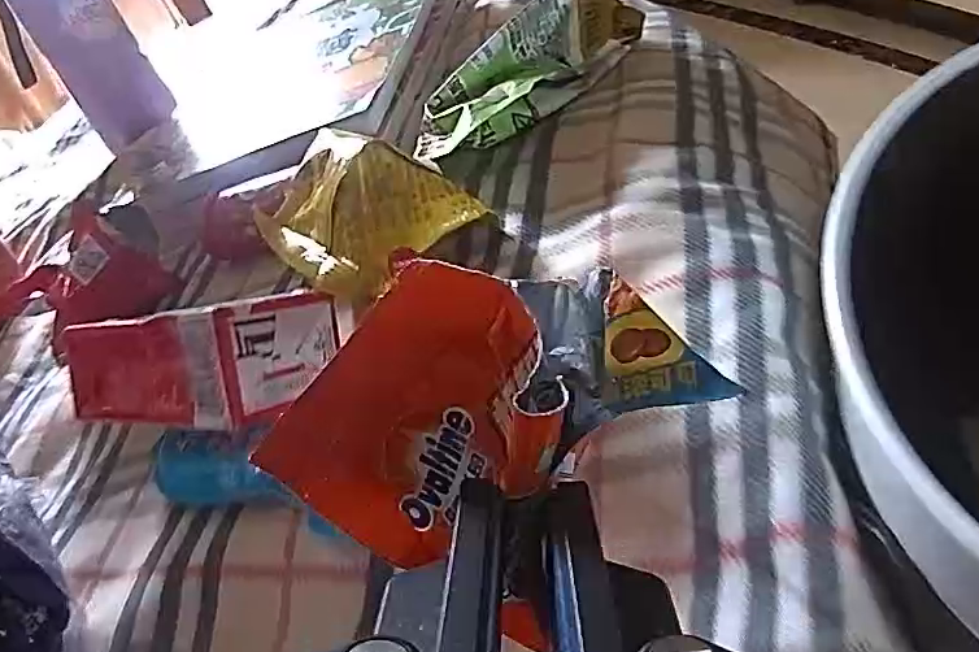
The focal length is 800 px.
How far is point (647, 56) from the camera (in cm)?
31.9
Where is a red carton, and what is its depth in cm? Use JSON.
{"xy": [200, 373], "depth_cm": 20.2}
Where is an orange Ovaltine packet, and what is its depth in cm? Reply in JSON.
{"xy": [421, 412], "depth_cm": 12.6}
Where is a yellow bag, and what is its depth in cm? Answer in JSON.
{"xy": [369, 217], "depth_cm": 23.9}
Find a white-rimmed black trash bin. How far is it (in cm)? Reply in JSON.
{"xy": [927, 483], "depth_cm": 11.6}
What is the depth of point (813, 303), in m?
0.199
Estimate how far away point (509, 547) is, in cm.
10.9
